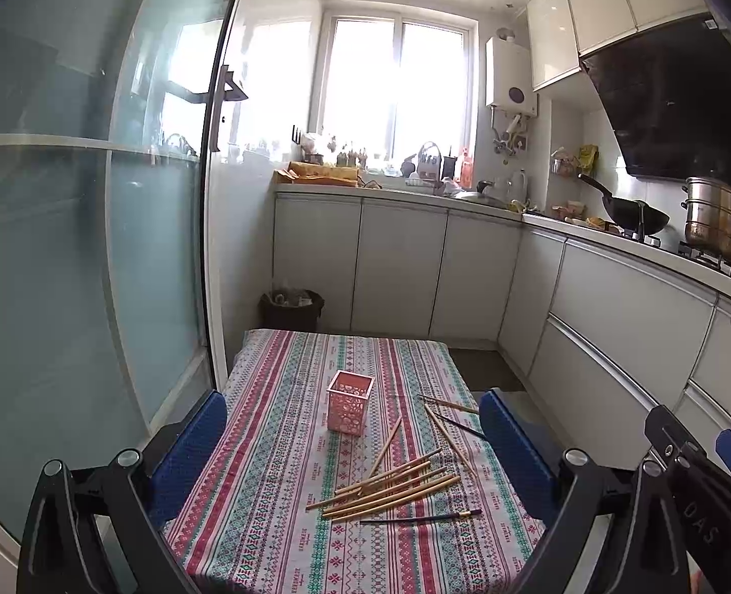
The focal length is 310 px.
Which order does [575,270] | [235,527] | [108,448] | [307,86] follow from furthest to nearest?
[307,86], [575,270], [235,527], [108,448]

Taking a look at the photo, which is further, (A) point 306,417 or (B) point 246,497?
(A) point 306,417

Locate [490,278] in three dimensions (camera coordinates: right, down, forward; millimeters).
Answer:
(629, -95, 1493)

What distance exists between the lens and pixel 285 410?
2.008ft

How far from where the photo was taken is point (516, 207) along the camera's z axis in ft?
5.040

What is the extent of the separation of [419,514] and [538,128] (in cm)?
212.5

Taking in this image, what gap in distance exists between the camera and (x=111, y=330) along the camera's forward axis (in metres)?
0.260

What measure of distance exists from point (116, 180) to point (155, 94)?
0.136 metres

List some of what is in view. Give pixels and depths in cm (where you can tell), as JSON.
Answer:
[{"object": "pink perforated holder", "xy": [349, 401], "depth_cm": 54.4}, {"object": "striped cloth", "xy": [263, 487], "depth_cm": 41.4}, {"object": "black bin", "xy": [292, 309], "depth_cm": 124.3}, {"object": "glass sliding door", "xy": [75, 259]}, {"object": "dark thin brush", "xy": [421, 519], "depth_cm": 38.8}]

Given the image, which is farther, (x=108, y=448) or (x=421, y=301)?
(x=421, y=301)

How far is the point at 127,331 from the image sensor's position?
297 millimetres

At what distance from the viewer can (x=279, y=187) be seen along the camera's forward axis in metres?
1.320

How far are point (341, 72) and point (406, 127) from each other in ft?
2.006

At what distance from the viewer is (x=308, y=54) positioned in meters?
1.453

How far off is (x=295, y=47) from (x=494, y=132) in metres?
1.330

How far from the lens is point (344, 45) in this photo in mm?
1683

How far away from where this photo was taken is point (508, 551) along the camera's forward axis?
0.315m

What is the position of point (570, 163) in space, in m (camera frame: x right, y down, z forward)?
(1.193, -0.782, 1.413)
